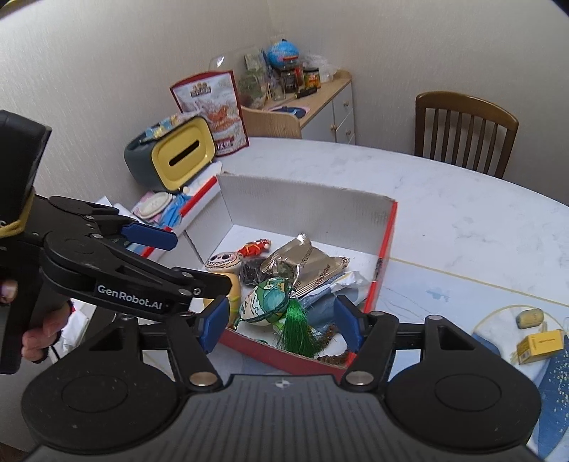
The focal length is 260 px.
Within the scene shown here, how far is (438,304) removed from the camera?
301mm

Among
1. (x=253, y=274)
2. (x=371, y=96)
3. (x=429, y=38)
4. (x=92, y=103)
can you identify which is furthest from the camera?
(x=371, y=96)

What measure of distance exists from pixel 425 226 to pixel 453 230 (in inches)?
2.04

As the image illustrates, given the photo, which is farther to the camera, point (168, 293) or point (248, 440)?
point (168, 293)

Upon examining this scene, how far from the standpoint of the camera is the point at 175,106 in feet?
2.221

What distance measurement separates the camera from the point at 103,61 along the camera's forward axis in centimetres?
43.1

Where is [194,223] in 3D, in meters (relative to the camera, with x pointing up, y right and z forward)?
(0.020, -0.130, 0.383)

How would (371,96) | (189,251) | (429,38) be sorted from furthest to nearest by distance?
(371,96) → (429,38) → (189,251)

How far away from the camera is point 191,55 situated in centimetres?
65.8

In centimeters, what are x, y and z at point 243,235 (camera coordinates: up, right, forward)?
(0.2, -6.6, 45.4)

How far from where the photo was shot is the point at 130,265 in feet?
0.389

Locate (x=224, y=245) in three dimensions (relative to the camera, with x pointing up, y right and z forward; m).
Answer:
(-0.015, -0.098, 0.445)

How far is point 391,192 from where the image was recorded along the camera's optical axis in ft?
1.533

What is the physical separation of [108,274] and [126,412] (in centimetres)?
7.5

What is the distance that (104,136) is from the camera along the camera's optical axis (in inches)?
20.28

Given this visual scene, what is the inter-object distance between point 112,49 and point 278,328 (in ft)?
2.378

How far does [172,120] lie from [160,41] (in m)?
0.316

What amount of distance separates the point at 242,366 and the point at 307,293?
4.80 inches

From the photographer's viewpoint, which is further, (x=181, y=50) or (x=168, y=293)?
(x=181, y=50)

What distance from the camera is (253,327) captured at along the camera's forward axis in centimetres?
32.8

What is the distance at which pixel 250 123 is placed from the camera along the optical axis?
714mm

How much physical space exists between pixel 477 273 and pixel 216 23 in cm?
102.2

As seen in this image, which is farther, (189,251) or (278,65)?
(278,65)
